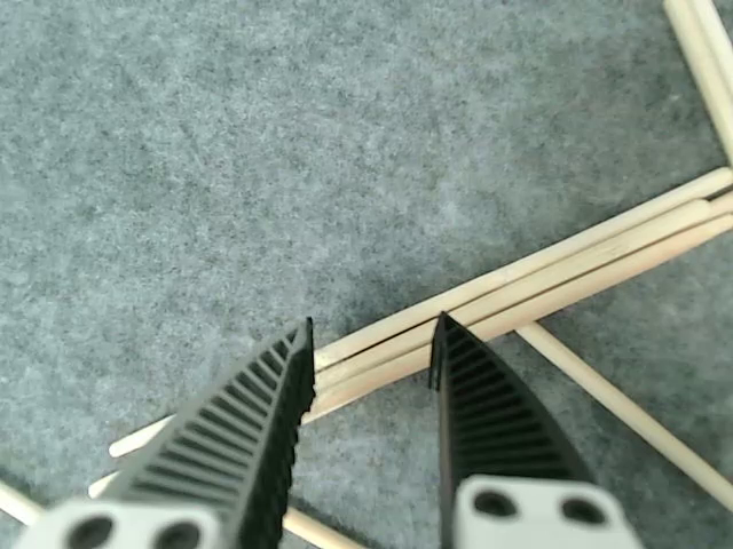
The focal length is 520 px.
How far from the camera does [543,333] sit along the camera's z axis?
0.480 feet

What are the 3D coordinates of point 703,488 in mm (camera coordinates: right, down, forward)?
(95, 60, 144)

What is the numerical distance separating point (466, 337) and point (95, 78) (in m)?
0.14

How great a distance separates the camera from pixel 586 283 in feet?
0.47

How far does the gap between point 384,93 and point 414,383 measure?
0.287 feet

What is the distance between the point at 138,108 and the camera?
0.16 meters

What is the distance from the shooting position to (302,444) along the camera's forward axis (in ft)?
0.50

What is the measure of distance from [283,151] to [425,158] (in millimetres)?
43

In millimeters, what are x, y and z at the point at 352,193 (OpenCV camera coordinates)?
(-4, -25, 156)

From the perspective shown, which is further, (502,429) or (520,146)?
(520,146)

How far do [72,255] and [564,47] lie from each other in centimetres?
16.2

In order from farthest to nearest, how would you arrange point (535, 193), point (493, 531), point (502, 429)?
point (535, 193) > point (502, 429) > point (493, 531)

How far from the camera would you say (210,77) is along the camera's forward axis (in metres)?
0.16

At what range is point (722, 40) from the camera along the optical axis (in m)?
0.14

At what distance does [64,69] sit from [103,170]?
0.116 feet

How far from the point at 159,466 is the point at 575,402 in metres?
0.11

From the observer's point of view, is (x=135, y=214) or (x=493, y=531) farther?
(x=135, y=214)

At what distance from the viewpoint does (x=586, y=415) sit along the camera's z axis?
0.486 ft

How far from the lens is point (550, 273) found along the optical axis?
0.474 ft

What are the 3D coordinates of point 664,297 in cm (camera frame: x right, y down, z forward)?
(8.5, 0.6, 14.8)

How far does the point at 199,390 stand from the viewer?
15.7 centimetres

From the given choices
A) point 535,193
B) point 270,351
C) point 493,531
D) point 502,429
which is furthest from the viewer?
point 535,193

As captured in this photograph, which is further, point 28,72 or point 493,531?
point 28,72
